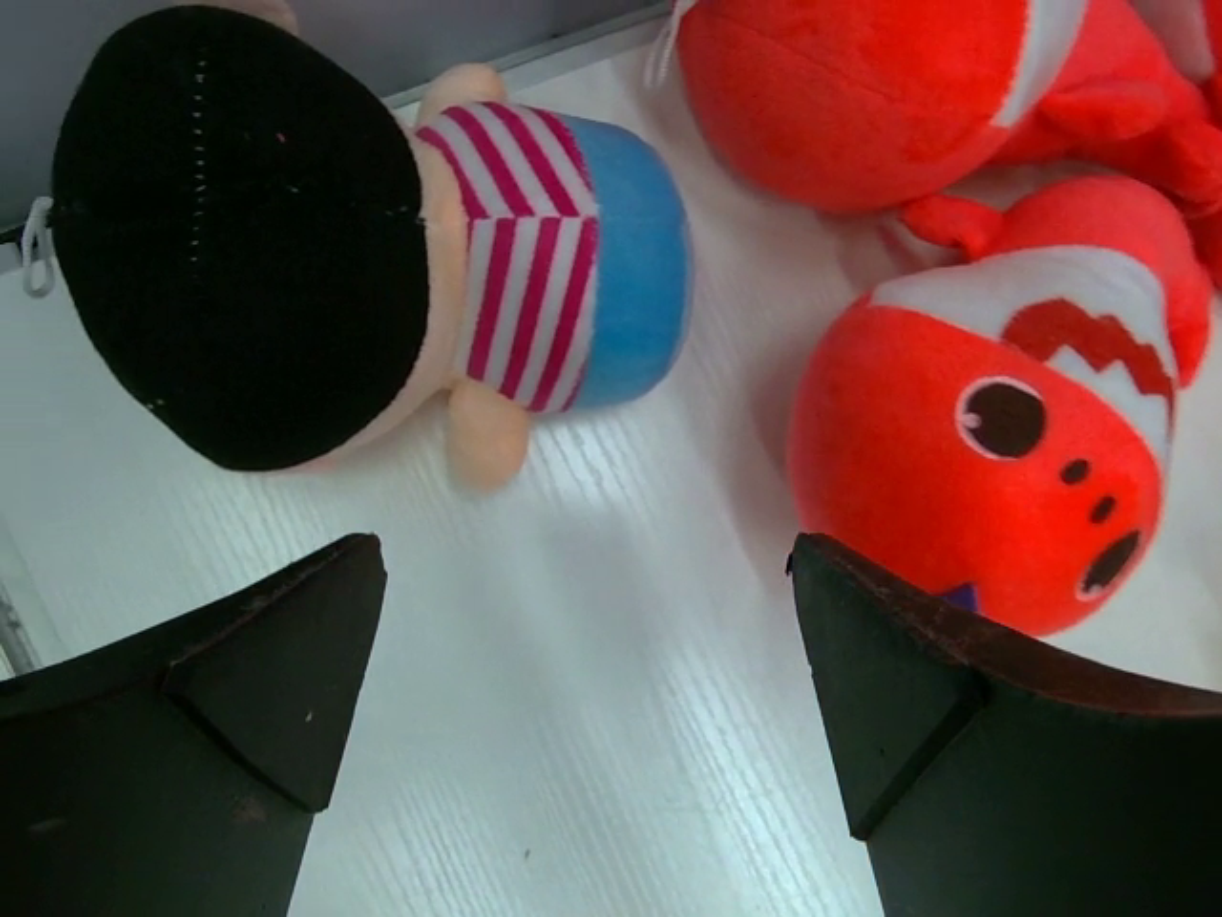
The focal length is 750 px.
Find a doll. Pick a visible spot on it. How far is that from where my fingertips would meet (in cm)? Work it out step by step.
Where the fingertips would meet: at (587, 550), depth ≈ 14.9 cm
Doll: at (294, 266), depth ≈ 17.5 cm
Ahead = object depth - fingertip depth = 17.5 - 14.9 = 2.6 cm
Right of the fingertips ≈ -7.0 cm
Down from the fingertips ≈ -6.4 cm
Distance = √(ahead² + right² + down²) = √(2.6² + (-7.0)² + (-6.4)²) = 9.8 cm
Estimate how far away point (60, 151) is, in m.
0.175
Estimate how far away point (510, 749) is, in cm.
26.5
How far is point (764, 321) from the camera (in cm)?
28.5
